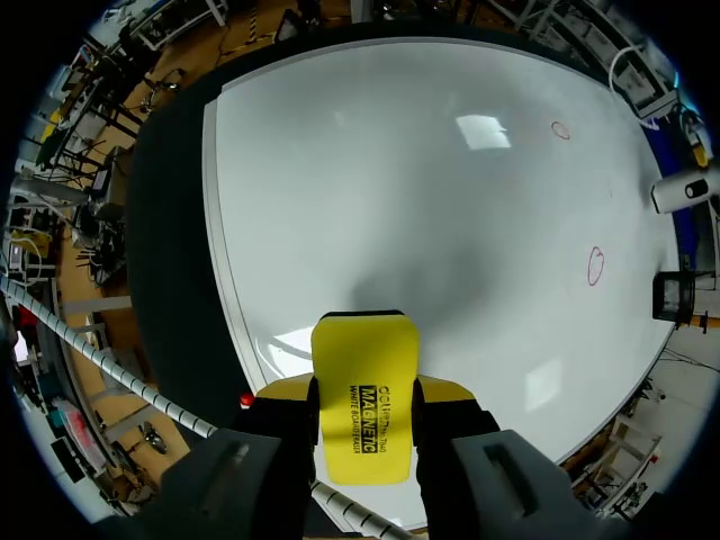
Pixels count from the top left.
Compute the depth of the eraser in camera coordinates. No need to be exact.
Answer: 9 centimetres
